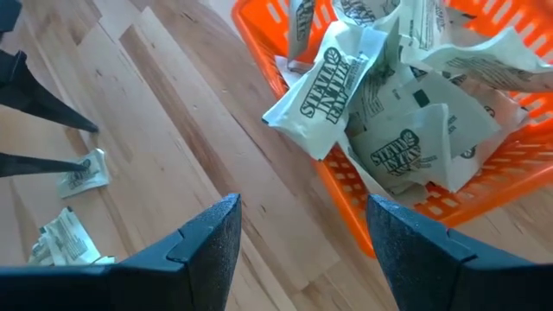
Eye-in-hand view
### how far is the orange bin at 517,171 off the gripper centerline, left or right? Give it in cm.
8.5 to the right

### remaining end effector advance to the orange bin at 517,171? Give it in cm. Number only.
0.7

